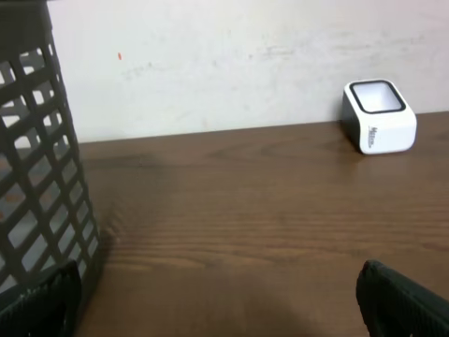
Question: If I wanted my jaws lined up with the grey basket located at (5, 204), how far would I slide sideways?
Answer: left 13.1 cm

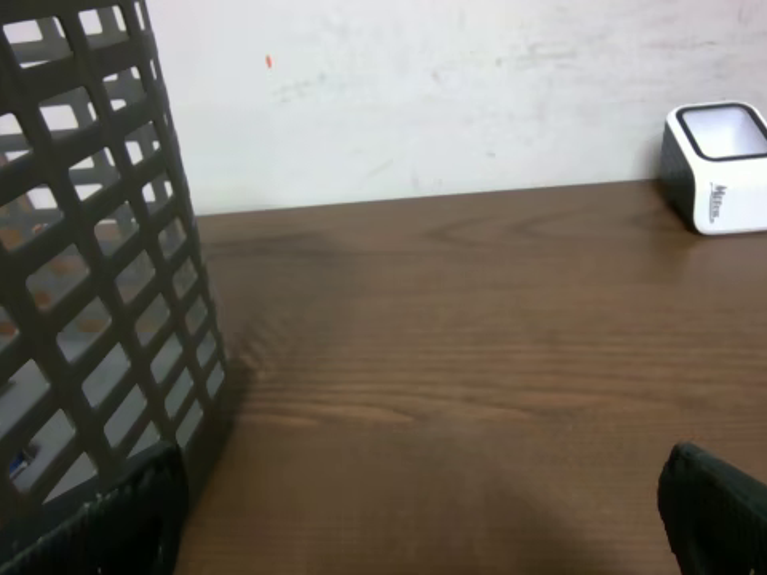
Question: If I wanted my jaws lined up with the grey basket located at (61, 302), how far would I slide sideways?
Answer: left 12.5 cm

